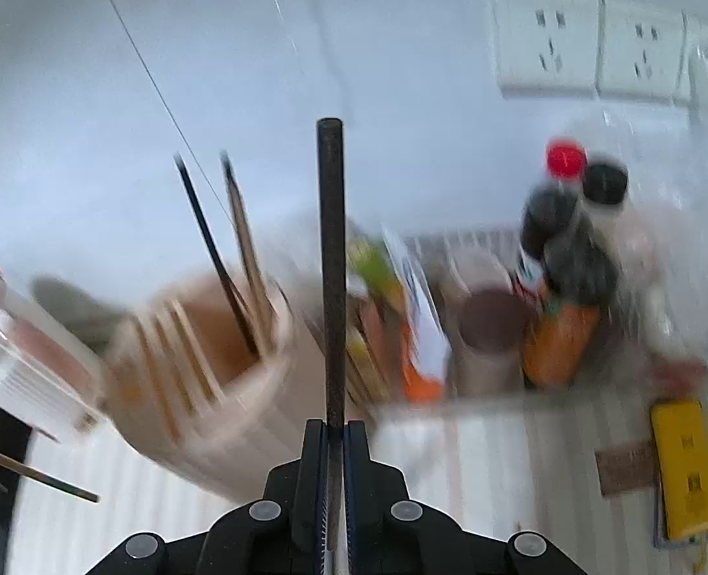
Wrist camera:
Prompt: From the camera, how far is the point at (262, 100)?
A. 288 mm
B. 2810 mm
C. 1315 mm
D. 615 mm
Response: A.

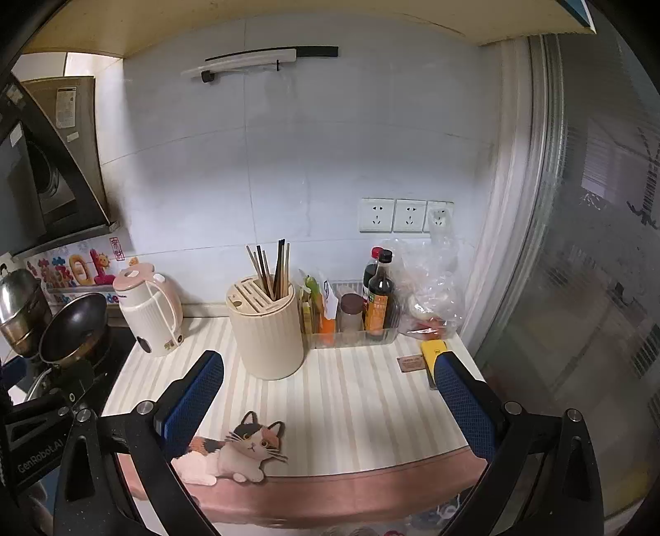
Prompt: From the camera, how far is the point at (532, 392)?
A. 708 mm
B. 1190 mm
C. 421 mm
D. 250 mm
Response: C.

